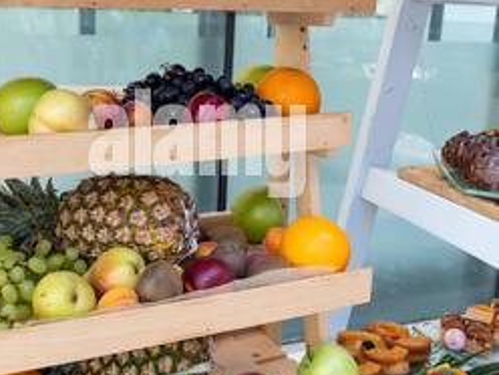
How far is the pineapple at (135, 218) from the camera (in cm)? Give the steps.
Edges: (56, 218), (197, 218)
Actual size: about 17.5 cm
Size in pixels = 197 - 56 = 141 px
Focal length: about 700 px
Distance from the camera = focal length * actual size / size in pixels = 700 * 17.5 / 141 = 86.9 cm
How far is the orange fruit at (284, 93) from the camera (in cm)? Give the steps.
Edges: (257, 90), (320, 90)
Actual size: about 7.8 cm
Size in pixels = 320 - 257 = 63 px
Distance from the camera = focal length * actual size / size in pixels = 700 * 7.8 / 63 = 86.7 cm
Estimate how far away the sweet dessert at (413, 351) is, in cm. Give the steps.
Edges: (395, 343), (431, 343)
Actual size: about 6.3 cm
Size in pixels = 431 - 395 = 36 px
Distance from the camera = focal length * actual size / size in pixels = 700 * 6.3 / 36 = 122.5 cm
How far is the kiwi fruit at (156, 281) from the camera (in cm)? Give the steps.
Edges: (137, 283), (183, 283)
Actual size: about 5.2 cm
Size in pixels = 183 - 137 = 46 px
Distance from the camera = focal length * actual size / size in pixels = 700 * 5.2 / 46 = 79.1 cm
